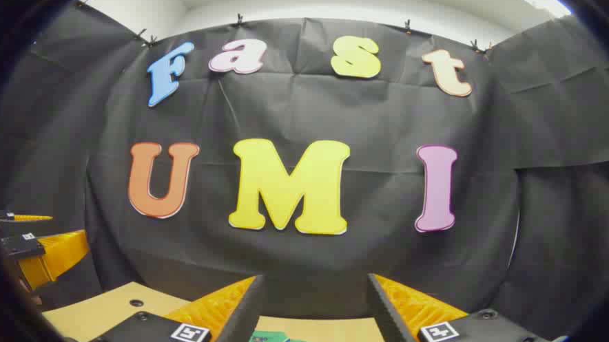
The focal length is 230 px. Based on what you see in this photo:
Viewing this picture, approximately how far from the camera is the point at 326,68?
2.417 feet

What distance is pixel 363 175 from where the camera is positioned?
24.83 inches

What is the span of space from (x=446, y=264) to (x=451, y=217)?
184 mm

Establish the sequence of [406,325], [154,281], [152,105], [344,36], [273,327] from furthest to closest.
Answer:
[344,36], [152,105], [154,281], [273,327], [406,325]

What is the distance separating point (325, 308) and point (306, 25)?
1.254m

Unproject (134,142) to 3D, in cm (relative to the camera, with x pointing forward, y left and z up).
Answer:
(66.2, 65.6, 13.4)

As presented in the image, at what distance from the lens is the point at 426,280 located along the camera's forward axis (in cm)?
56.0

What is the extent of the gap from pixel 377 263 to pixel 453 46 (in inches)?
46.26

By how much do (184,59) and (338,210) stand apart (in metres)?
0.956

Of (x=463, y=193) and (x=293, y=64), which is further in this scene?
(x=293, y=64)

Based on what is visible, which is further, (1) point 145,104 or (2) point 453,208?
(1) point 145,104

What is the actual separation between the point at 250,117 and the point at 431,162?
23.87 inches

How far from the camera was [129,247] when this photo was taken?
57.7cm

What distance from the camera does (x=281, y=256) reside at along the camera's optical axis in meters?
0.590

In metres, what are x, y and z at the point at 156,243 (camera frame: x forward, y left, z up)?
(0.588, 0.508, -0.268)

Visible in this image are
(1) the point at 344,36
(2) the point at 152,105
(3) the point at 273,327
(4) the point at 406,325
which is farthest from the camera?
(1) the point at 344,36

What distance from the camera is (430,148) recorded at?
2.074 ft

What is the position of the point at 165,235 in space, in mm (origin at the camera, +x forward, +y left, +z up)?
(596, 461, -233)

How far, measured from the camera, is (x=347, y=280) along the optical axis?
57.4cm

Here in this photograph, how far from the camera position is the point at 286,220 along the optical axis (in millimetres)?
612

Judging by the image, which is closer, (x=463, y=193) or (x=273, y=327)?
(x=273, y=327)

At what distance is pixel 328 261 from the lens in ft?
1.915

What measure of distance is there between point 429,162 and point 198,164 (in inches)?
28.92
